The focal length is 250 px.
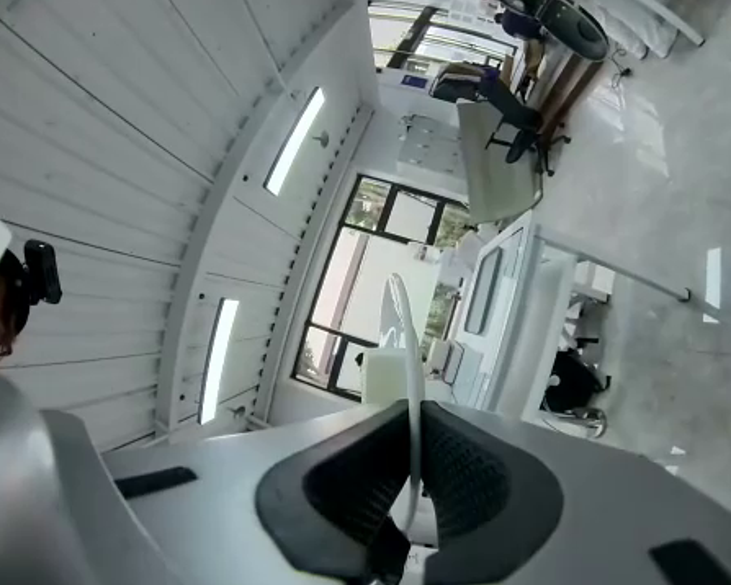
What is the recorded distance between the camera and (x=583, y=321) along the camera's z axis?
3.854 feet

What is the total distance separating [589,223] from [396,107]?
3883 mm

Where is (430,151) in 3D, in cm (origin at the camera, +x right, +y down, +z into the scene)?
(86.9, -204.9, 316.3)

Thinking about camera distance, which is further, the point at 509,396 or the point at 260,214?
the point at 260,214

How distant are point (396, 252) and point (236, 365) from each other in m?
2.829

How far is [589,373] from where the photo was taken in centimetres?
93.8

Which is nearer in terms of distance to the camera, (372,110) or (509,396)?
(509,396)

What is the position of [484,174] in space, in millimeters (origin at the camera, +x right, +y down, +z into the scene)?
(1509, -1580, 2780)

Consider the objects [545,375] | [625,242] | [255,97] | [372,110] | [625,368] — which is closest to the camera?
[545,375]

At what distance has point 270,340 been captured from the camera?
3.779 m

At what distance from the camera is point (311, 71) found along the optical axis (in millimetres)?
2292

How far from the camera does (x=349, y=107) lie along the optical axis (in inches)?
132.78

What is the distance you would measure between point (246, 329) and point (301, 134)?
7.805 ft

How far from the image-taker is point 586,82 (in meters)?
1.310

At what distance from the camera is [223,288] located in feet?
8.413

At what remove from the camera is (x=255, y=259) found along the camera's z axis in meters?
2.939

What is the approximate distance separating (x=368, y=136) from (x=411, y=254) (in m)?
2.272
